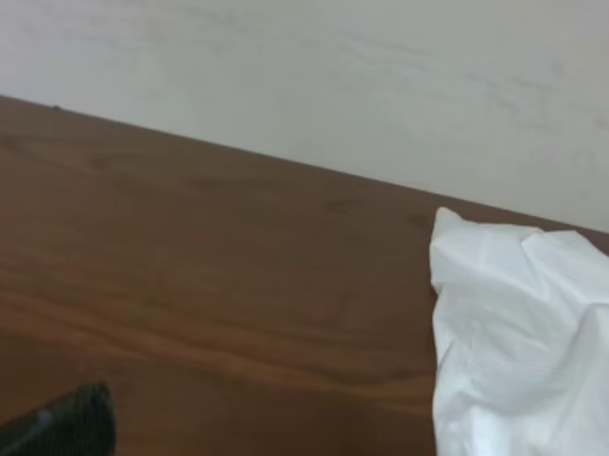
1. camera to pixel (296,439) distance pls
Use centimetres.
28.7 cm.
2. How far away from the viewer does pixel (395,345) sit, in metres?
0.364 m.
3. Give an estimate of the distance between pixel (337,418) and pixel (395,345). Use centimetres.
8.2 cm.
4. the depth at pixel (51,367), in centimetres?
30.8 cm.
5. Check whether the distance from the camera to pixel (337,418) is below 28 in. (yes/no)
Yes.
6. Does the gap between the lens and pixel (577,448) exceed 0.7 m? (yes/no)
No.
